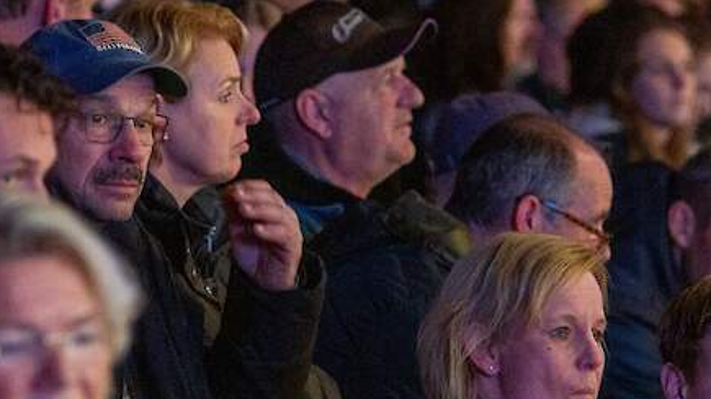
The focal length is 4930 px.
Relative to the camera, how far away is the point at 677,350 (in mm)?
8270

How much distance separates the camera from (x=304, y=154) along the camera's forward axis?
10032 millimetres

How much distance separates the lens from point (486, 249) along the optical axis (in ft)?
26.2

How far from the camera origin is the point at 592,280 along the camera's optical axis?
7.93 metres

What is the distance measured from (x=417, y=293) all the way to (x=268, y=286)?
1280mm

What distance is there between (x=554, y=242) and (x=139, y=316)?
840mm

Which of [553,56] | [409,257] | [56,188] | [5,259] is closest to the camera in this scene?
[5,259]

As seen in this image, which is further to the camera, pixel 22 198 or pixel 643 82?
pixel 643 82

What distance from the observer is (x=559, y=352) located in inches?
306

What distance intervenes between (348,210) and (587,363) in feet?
6.10

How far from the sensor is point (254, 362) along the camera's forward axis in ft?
26.1

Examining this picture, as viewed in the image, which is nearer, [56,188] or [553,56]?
[56,188]

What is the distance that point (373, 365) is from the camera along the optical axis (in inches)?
357

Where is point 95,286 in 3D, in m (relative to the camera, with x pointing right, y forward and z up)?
(-0.27, 5.04, -0.09)

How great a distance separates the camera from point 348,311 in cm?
922

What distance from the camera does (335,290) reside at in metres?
9.24

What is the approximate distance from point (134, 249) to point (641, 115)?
550 centimetres

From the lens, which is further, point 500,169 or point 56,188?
point 500,169

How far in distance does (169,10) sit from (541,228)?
130cm

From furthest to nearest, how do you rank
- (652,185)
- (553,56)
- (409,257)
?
(553,56), (652,185), (409,257)

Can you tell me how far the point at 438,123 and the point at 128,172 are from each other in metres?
3.78

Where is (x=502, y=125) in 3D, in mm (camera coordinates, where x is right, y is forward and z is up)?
(296, 9931, 150)

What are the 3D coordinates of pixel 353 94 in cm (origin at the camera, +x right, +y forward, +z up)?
(0, 995, 21)
